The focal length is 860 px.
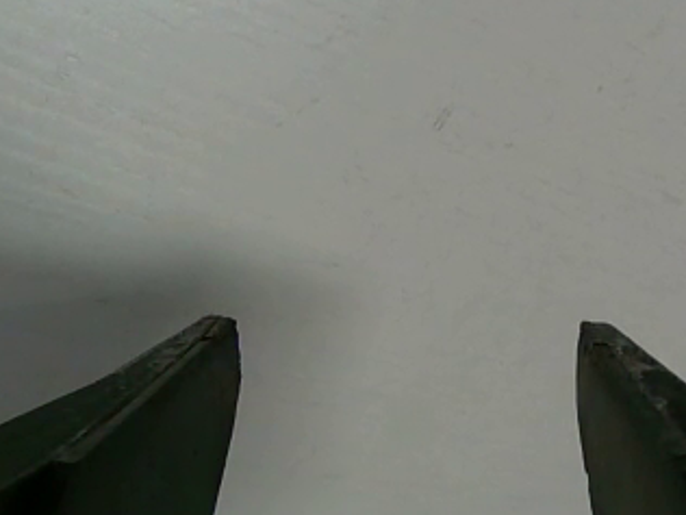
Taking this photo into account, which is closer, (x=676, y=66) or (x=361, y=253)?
(x=361, y=253)

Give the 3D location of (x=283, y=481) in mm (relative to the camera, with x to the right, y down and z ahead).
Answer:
(-17, 64, 248)

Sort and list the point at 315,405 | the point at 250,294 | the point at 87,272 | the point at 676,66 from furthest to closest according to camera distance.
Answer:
the point at 676,66
the point at 315,405
the point at 250,294
the point at 87,272

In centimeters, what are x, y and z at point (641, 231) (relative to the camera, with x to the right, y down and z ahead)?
(10.3, -0.9, 28.5)

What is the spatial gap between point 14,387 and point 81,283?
28mm

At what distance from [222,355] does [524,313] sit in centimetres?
15.0

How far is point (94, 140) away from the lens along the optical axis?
19.4cm

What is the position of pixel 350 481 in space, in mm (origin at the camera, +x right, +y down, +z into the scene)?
(3, 68, 260)

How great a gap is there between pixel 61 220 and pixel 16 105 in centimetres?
2.7

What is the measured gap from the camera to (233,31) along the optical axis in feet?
0.656

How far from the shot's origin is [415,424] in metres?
0.265

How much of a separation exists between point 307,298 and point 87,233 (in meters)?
0.060

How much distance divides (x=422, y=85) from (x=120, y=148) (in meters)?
0.080

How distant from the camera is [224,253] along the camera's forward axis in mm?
217

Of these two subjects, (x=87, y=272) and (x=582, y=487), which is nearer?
(x=87, y=272)

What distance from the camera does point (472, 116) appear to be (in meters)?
0.237

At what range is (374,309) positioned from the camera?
0.244 m

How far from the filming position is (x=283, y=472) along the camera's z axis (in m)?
0.247

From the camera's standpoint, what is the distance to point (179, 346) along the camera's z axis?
0.428ft

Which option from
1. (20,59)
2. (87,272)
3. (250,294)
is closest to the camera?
(20,59)

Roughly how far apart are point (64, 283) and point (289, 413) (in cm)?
7.4

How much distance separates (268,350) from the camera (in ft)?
0.761

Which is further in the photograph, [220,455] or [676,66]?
[676,66]
